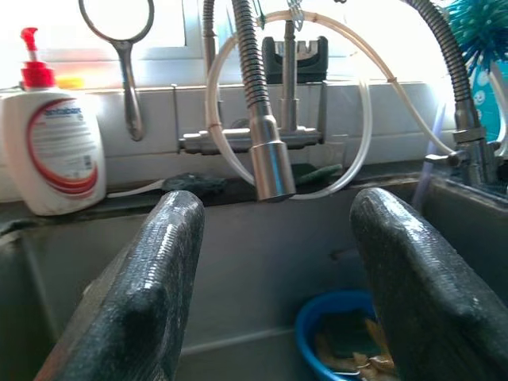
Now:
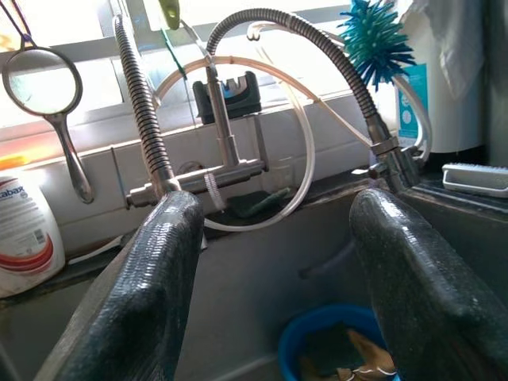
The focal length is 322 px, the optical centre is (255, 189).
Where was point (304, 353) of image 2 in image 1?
[320, 333]
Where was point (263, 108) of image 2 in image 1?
[326, 79]
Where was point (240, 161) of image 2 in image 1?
[298, 127]
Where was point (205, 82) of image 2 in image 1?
[278, 38]
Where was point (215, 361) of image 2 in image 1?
[231, 322]
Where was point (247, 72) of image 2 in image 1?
[321, 37]
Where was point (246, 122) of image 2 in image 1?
[308, 90]
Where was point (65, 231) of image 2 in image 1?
[110, 164]
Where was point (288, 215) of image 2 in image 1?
[335, 192]
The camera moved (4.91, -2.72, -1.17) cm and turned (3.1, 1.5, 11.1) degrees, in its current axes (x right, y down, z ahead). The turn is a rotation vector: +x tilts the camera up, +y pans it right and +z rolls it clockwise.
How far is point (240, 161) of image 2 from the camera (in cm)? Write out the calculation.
Same point in image 1: (298, 127)
Lens distortion: small
Without the rotation = (298, 127) rotated by (-3.1, -1.5, -11.1) degrees = (278, 139)
Parallax in x = 278 - 240 = 38 px
Pixels from centre = 278 - 255 = 23 px
Depth = (focal length * move right - pixels from centre * move ahead) / parallax = (322 * 4.91 - 23 * (-1.17)) / 38 = (1581.02 - (-26.91)) / 38 = 1607.93 / 38 = 42.3 cm
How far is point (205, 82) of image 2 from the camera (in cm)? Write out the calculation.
Same point in image 1: (278, 38)
Lens distortion: small
Without the rotation = (278, 38) rotated by (-3.1, -1.5, -11.1) degrees = (242, 58)
Parallax in x = 242 - 205 = 37 px
Pixels from centre = 242 - 255 = -13 px
Depth = (focal length * move right - pixels from centre * move ahead) / parallax = (322 * 4.91 - (-13) * (-1.17)) / 37 = (1581.02 - 15.21) / 37 = 1565.81 / 37 = 42.3 cm
